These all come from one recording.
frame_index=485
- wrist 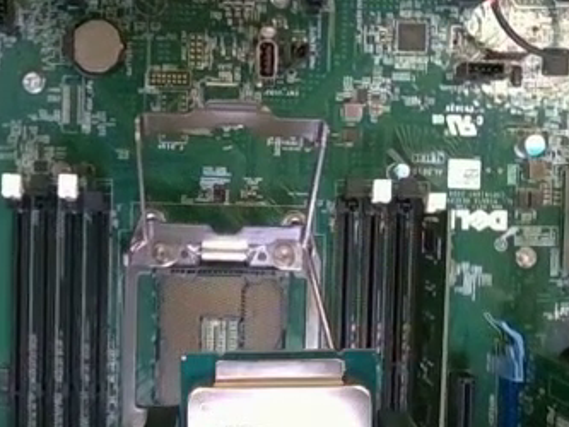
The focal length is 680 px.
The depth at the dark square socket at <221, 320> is 0.256 m.
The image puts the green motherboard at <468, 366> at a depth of 0.275 m.
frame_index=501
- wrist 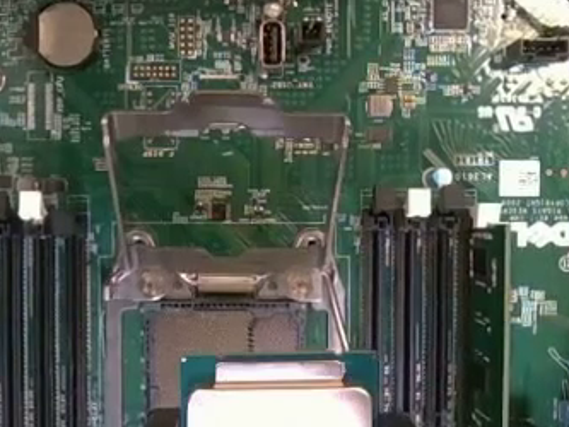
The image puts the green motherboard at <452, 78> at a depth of 0.221 m.
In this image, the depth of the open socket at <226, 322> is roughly 0.210 m.
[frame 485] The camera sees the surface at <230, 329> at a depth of 0.256 m.
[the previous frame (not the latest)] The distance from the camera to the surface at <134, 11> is 0.257 m.
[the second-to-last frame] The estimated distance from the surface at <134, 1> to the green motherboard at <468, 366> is 0.196 m.
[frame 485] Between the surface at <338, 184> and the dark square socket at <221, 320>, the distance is 0.070 m.
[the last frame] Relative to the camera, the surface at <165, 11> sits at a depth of 0.213 m.
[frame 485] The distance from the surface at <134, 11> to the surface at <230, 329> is 0.128 m.
